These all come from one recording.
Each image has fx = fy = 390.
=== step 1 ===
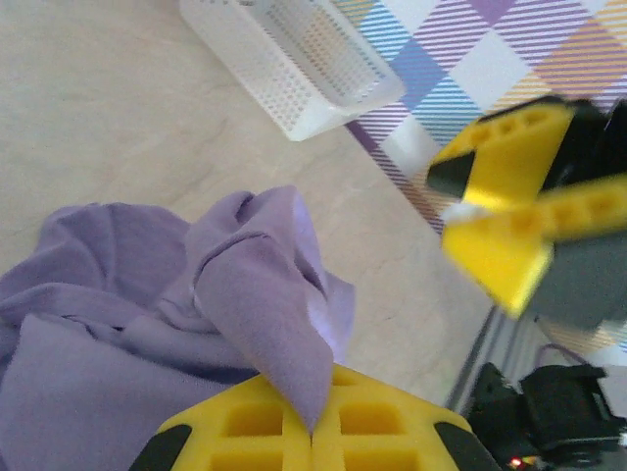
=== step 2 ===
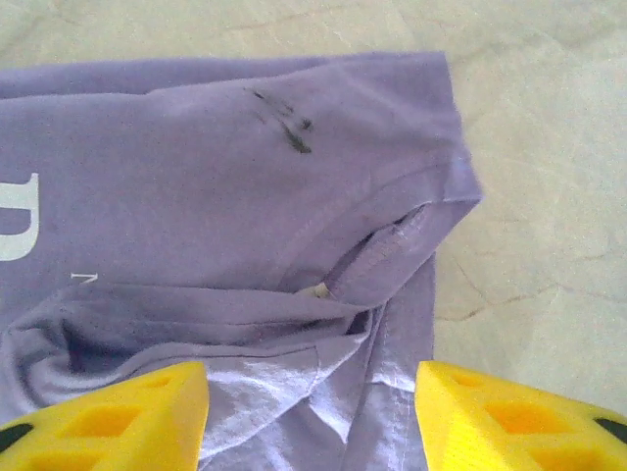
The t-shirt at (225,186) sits 156 millimetres from the camera.
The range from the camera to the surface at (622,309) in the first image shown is 133 millimetres.
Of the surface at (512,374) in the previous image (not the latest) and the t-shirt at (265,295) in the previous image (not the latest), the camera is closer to the t-shirt at (265,295) in the previous image (not the latest).
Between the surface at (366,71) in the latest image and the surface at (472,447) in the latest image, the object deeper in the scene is the surface at (366,71) in the latest image.
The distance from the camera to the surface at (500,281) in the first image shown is 137 millimetres.
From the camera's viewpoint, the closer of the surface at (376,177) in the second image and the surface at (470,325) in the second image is the surface at (376,177) in the second image.
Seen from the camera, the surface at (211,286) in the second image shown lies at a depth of 167 millimetres.
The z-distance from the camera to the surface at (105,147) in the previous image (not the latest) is 391 millimetres.
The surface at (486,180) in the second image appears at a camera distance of 187 millimetres.
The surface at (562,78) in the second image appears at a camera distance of 182 millimetres.
